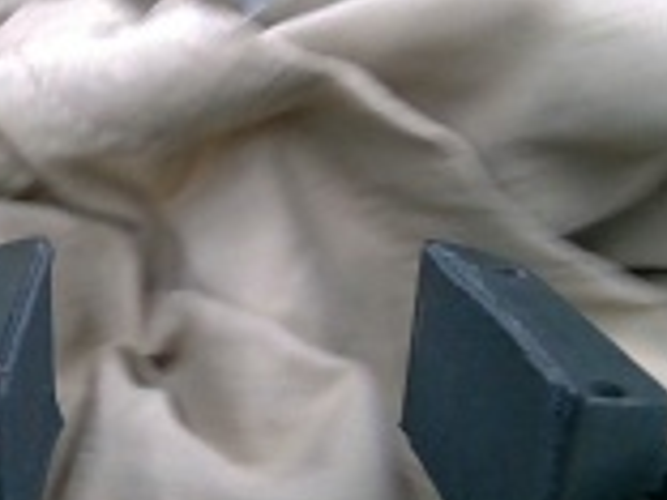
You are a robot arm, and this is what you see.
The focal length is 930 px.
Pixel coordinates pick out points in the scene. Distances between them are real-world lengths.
### distance from pixel 549,237 to pixel 442,271?
Approximately 7.7 centimeters.

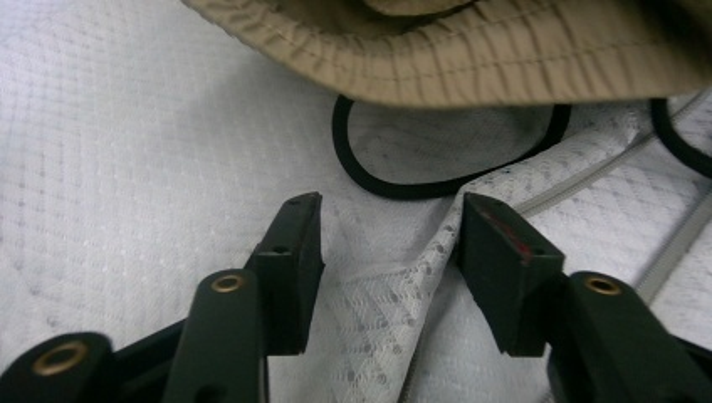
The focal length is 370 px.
### distance from pixel 556,170 to pixel 282,282?
Approximately 8.1 centimeters.

